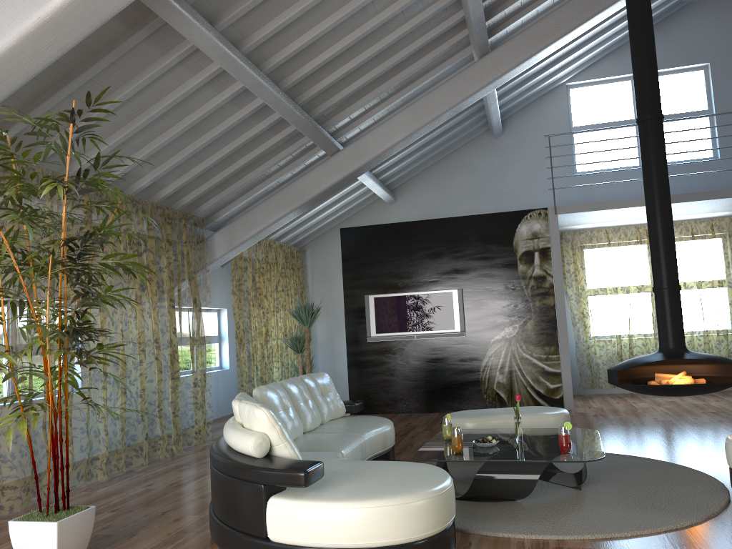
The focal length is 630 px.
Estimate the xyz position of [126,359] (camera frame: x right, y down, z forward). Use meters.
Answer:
(-3.64, 1.30, 9.66)

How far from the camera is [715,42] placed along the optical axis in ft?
31.0

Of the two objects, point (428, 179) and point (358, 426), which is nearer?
point (358, 426)

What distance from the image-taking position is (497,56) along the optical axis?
695 centimetres

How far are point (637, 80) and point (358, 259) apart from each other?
422cm

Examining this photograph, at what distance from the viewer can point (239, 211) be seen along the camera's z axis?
8.22 m

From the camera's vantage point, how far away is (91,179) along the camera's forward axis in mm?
3648

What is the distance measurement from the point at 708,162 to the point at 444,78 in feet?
14.7

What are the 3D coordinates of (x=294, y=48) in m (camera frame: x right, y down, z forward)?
(-0.61, -1.93, 5.44)

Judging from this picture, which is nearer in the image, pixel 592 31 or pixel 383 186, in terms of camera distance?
pixel 592 31

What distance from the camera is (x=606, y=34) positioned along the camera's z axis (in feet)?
29.5

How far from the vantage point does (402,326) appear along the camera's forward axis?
8582 mm

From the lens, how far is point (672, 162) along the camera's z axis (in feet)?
31.4

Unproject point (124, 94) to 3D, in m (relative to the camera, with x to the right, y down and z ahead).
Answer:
(-1.84, -1.38, 4.83)

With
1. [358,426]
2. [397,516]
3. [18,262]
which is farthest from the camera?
[358,426]

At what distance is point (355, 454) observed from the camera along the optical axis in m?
4.42

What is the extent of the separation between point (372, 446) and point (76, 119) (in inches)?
134

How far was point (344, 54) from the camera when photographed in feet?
19.8

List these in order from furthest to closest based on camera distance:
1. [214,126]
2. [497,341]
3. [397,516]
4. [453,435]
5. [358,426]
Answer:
[497,341]
[214,126]
[358,426]
[453,435]
[397,516]

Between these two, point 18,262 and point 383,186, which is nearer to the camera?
point 18,262

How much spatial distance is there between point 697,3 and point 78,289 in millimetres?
10115

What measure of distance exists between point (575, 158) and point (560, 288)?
110 inches

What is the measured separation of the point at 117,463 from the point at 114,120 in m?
5.31
